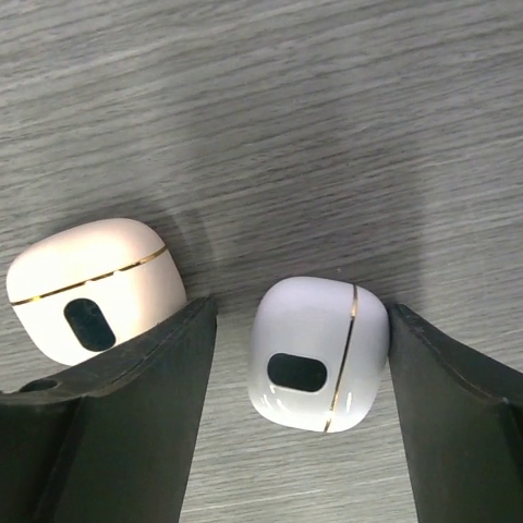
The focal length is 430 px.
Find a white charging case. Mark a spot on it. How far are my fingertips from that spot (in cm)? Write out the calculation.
Where the fingertips would meet: pixel (298, 312), depth ≈ 14.9 cm
White charging case: pixel (100, 282), depth ≈ 12.6 cm
Ahead = object depth - fingertip depth = 12.6 - 14.9 = -2.3 cm
Right of the fingertips ≈ -5.8 cm
Down from the fingertips ≈ -1.2 cm
Distance = sqrt(ahead^2 + right^2 + down^2) = sqrt((-2.3)^2 + (-5.8)^2 + (-1.2)^2) = 6.4 cm
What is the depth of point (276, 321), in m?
0.132
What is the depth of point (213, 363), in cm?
16.0
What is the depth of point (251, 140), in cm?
13.4
